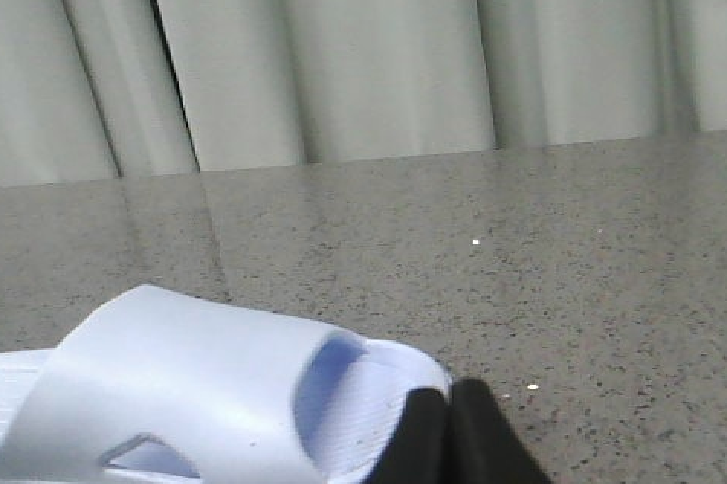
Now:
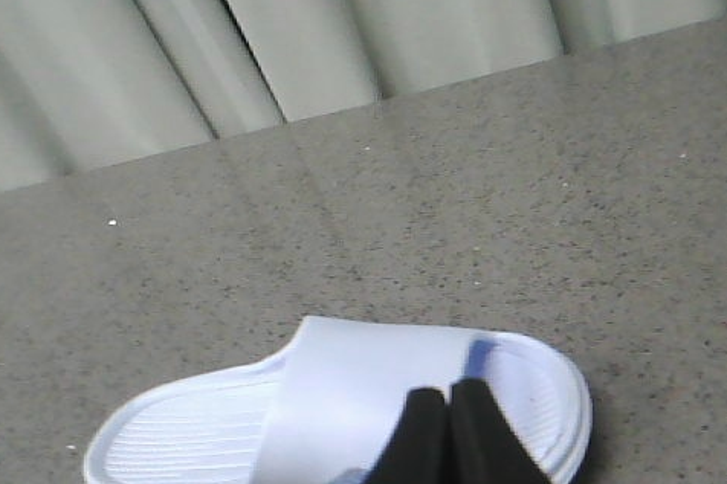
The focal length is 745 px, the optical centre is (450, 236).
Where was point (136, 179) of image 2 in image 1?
[20, 201]
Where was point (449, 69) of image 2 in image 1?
[380, 146]
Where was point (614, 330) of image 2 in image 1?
[499, 364]
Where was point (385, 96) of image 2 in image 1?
[310, 161]
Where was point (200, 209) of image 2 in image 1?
[77, 229]
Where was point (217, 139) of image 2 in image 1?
[120, 177]
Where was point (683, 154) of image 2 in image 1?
[600, 230]
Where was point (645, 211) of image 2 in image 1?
[553, 269]
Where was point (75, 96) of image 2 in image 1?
out of view
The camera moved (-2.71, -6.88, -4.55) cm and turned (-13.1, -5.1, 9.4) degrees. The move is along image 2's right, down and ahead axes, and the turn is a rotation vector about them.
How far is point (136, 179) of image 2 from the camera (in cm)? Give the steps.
Match in image 1: (20, 201)
Lens distortion: small
Corrected for the turn = (20, 201) rotated by (13.1, 5.1, -9.4) degrees = (81, 97)
Shift in y = 97 - 179 = -82 px
Pixels from centre = 97 - 236 = -139 px
Depth = (focal length × move down - pixels from centre × move ahead) / shift = (745 × (-6.88) - (-139) × (-4.55)) / (-82) = (-5125.6 - 632.45) / (-82) = -5758.05 / (-82) = 70.2 cm
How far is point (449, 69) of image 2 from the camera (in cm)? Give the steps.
Match in image 1: (380, 146)
Lens distortion: small
Corrected for the turn = (380, 146) rotated by (13.1, 5.1, -9.4) degrees = (416, -25)
Shift in y = -25 - 69 = -94 px
Pixels from centre = -25 - 236 = -261 px
Depth = (focal length × move down - pixels from centre × move ahead) / shift = (745 × (-6.88) - (-261) × (-4.55)) / (-94) = (-5125.6 - 1187.55) / (-94) = -6313.15 / (-94) = 67.2 cm
